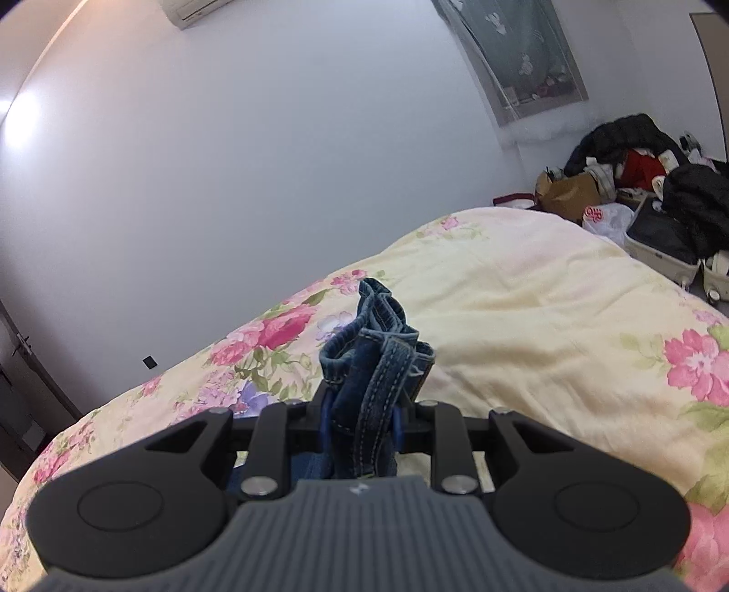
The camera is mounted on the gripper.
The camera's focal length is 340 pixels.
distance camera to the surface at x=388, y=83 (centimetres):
141.0
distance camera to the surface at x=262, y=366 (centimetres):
53.0
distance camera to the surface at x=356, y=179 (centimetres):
158.6
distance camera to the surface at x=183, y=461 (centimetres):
6.0
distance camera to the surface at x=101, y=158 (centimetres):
134.0
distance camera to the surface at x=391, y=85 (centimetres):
141.7
